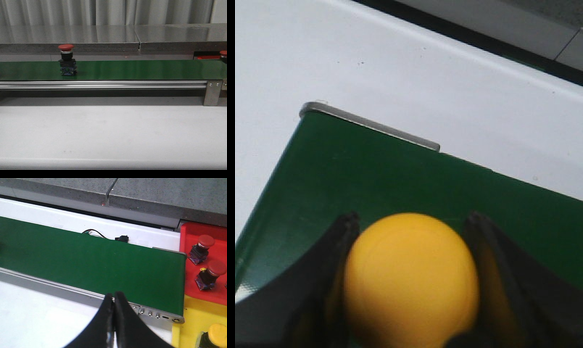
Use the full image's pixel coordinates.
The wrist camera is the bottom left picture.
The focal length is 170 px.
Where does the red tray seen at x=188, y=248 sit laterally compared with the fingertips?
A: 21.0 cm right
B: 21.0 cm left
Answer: A
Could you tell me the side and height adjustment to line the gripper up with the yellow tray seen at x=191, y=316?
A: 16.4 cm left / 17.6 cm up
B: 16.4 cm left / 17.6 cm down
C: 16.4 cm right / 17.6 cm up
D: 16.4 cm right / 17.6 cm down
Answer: D
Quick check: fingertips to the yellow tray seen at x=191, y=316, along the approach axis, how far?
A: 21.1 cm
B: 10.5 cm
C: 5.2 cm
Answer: A
